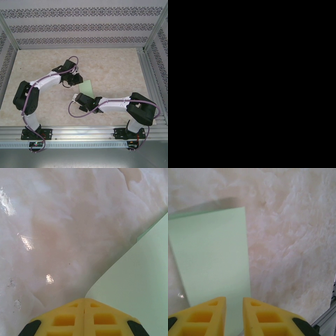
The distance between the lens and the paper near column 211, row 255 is 16.5 cm.
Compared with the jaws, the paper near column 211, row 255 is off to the left.
